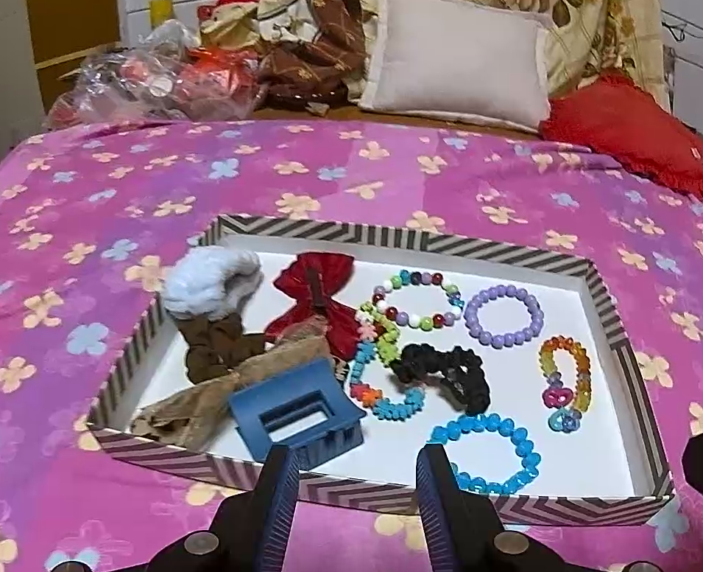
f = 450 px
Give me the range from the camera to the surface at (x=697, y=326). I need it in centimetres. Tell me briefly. The depth of the surface at (x=697, y=326) is 34.5 cm.
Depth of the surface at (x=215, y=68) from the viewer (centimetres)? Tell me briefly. The depth of the surface at (x=215, y=68) is 84.0 cm.
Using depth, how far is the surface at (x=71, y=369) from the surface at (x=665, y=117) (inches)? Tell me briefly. Measured in 3D, the distance from the surface at (x=71, y=369) to the surface at (x=665, y=117) is 40.1 in.
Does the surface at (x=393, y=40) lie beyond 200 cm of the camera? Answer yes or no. No.
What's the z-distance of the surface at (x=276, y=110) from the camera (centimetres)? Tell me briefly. From where the picture was taken, the surface at (x=276, y=110) is about 88.6 cm away.
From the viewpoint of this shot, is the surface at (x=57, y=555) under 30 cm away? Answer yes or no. Yes.
